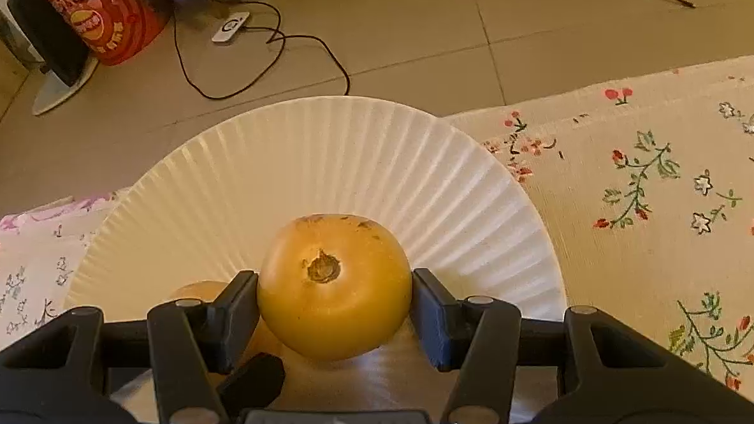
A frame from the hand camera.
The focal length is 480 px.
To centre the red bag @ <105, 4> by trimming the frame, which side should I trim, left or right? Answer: right
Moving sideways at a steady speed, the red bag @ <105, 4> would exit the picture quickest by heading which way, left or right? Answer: left
